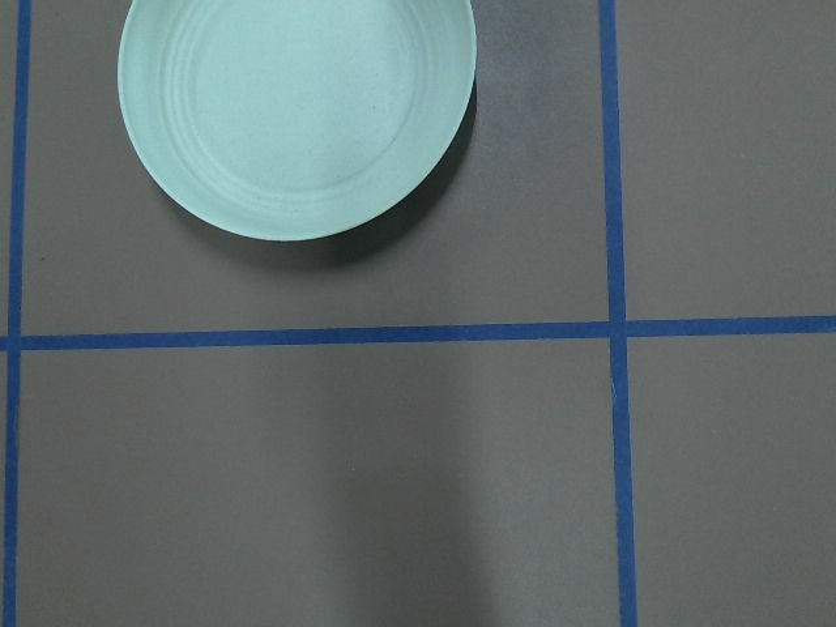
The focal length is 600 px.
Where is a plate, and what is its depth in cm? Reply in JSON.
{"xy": [285, 118], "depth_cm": 39.9}
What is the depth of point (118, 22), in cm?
42.2
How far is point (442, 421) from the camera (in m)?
0.385
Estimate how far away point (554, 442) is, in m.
0.377
